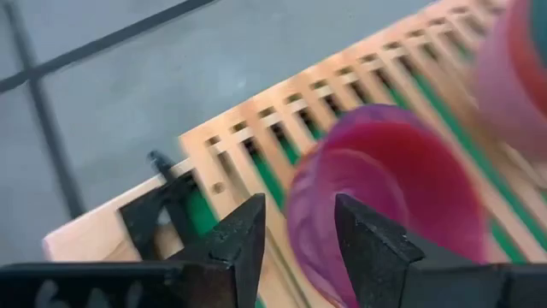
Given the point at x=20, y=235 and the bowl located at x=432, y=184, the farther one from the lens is the point at x=20, y=235.
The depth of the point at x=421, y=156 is 183 millimetres.
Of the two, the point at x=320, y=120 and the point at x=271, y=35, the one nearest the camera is the point at x=320, y=120.
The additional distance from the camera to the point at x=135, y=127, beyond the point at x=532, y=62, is 968 millimetres.
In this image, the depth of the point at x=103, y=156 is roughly 1110 millimetres.
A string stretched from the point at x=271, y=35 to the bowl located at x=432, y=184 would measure 1194 millimetres.
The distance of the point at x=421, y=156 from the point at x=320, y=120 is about 89 millimetres.
